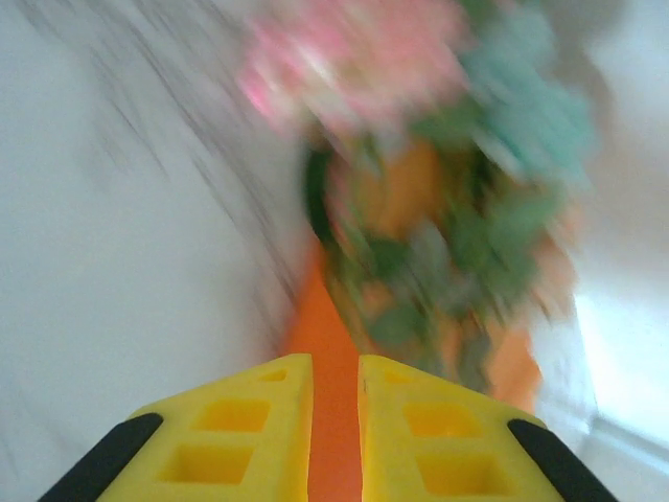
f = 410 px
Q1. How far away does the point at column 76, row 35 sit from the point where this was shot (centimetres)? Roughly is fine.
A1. ~12 centimetres

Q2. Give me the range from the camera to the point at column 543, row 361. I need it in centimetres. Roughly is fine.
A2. ~46 centimetres

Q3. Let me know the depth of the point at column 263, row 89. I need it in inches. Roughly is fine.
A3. ~6 inches

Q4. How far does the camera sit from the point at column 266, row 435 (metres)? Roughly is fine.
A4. ~0.06 metres

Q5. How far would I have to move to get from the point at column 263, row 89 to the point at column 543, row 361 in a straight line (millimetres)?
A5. ~446 millimetres

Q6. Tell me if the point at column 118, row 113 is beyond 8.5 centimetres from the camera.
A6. Yes

